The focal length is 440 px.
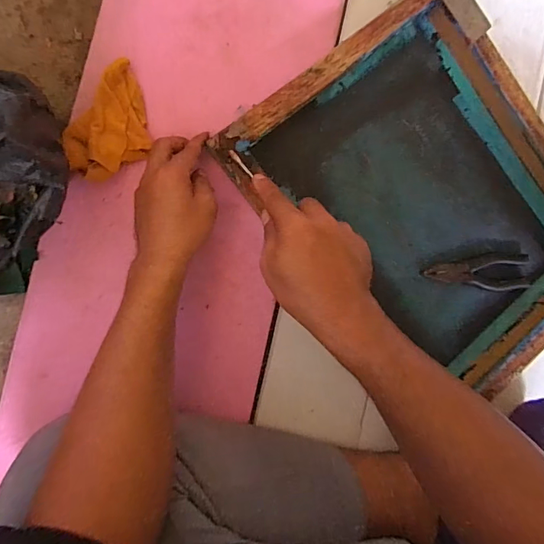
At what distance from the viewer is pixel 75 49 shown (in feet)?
1.471

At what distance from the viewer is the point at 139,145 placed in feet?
1.507

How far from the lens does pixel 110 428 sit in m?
0.365

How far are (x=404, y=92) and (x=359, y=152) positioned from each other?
95 mm

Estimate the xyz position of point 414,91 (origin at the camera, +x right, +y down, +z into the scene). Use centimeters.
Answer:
(17.8, -22.7, 51.6)

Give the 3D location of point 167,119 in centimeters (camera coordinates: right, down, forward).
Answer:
(-11.9, -17.4, 46.7)

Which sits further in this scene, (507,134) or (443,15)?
(507,134)

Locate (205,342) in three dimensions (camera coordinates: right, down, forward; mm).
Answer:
(-76, 73, 520)

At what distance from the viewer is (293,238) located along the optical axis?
370 millimetres

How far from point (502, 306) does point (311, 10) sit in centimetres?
43.6

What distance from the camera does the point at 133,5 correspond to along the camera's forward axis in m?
0.435

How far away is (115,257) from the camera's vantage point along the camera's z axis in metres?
0.491

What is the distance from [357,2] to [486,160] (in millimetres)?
260

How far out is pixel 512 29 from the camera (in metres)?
0.524

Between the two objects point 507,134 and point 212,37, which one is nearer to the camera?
point 212,37

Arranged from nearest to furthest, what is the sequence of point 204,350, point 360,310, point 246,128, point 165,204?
point 360,310
point 165,204
point 246,128
point 204,350

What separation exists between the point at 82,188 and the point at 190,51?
19.5cm

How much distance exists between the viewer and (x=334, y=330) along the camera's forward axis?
0.373 meters

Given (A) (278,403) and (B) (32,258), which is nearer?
(B) (32,258)

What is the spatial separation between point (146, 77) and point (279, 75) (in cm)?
15.2

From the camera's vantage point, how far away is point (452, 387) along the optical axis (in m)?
0.359

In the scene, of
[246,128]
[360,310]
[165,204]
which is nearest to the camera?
[360,310]

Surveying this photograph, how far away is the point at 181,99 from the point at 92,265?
0.209 m
